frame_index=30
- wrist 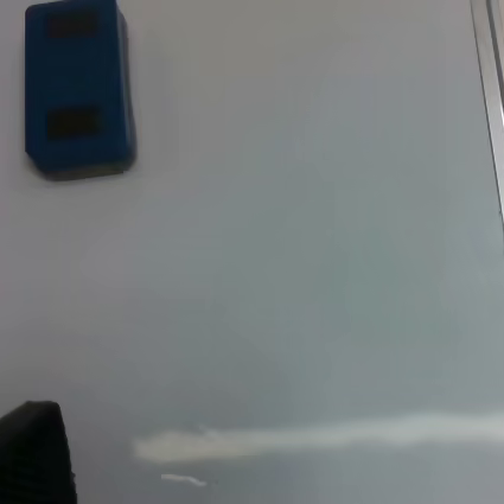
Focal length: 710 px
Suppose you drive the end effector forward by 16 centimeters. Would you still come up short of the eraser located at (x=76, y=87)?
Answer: yes
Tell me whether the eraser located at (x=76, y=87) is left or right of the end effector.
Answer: left
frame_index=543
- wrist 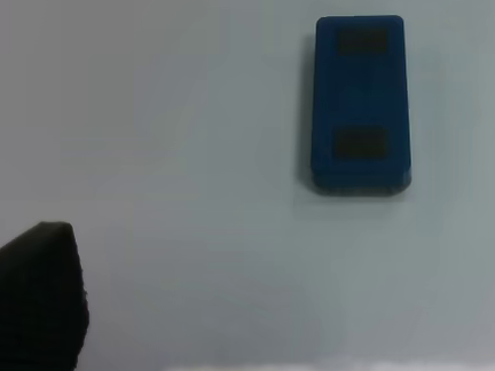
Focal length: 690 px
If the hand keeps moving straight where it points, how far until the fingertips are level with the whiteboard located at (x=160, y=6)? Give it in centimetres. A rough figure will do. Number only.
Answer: 37
